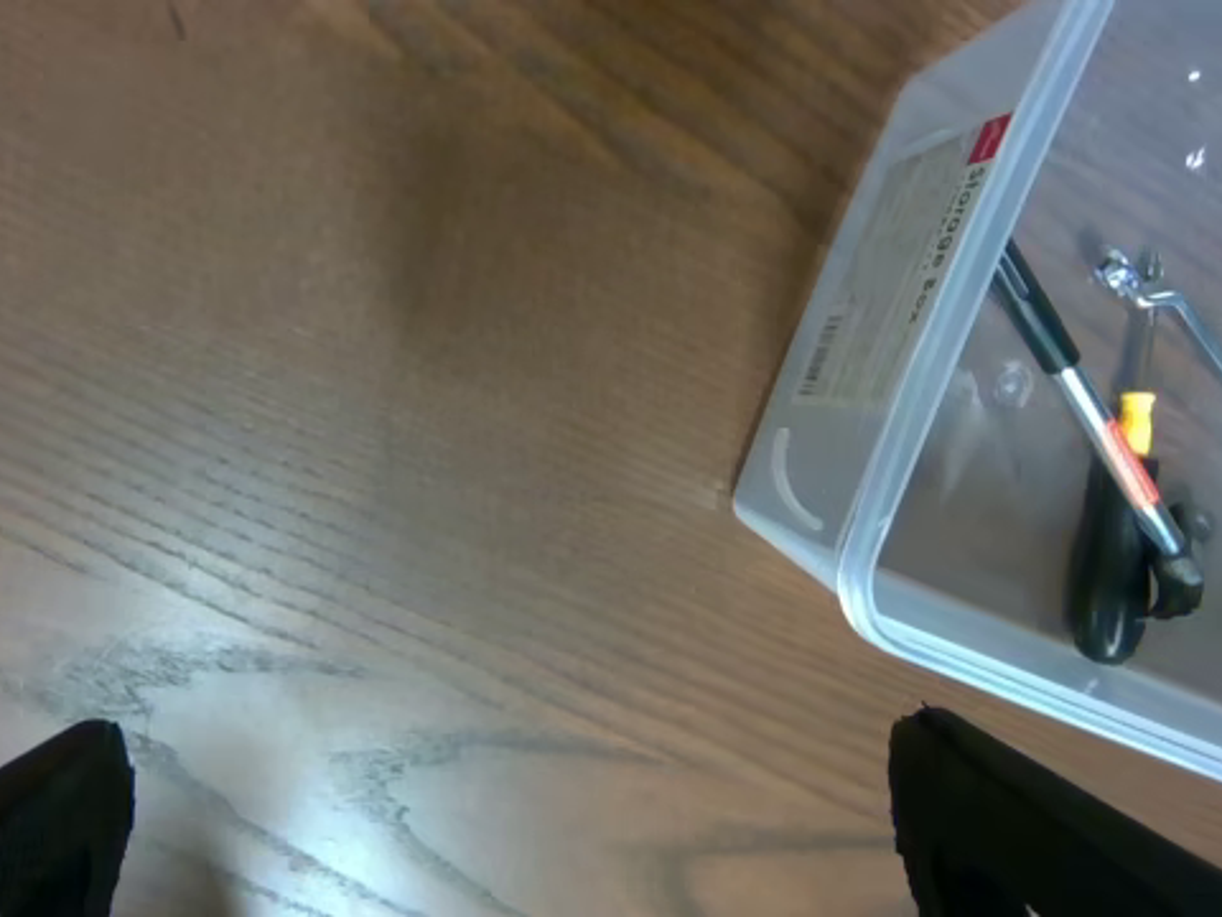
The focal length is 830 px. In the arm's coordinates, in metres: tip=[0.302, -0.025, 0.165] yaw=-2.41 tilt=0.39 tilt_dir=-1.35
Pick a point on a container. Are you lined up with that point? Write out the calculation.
Container: at (1174, 141)
Spot straight below the gripper: (427, 502)
Error right in the image ≈ 0.270 m
Error up in the image ≈ 0.129 m
Image right, in the arm's axes = (cos(yaw), sin(yaw)) = (cos(-2.41), sin(-2.41)) = (-0.744, -0.668)
Image up, in the arm's axes = (-sin(yaw), cos(yaw)) = (0.668, -0.744)
Move = error right · image right + error up · image up = 0.270 · (-0.744, -0.668) + 0.129 · (0.668, -0.744) = (-0.115, -0.276) m
Target = tip + move = (0.302, -0.025) + (-0.115, -0.276) = (0.187, -0.301) m
Distance to move = √((-0.115)² + (-0.276)²) = 0.299 m
Lined up (within 0.02 m)? 0.299 ≥ 0.02, so no
